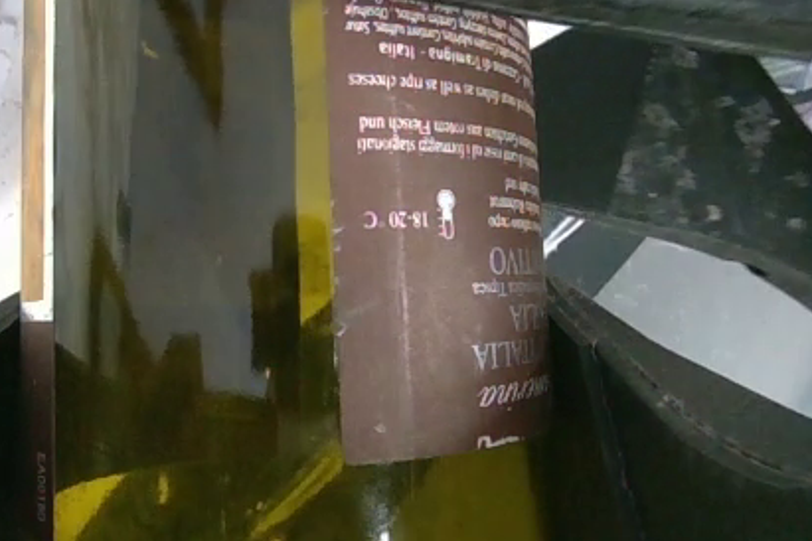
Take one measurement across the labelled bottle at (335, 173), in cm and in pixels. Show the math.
Physical size ≈ 6.4 cm
Endpoints: (30, 173), (536, 173)
Size in the image = 536 - 30 = 506 px
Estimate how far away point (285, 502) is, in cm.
8.8
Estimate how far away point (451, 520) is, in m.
0.092
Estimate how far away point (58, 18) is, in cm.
10.4
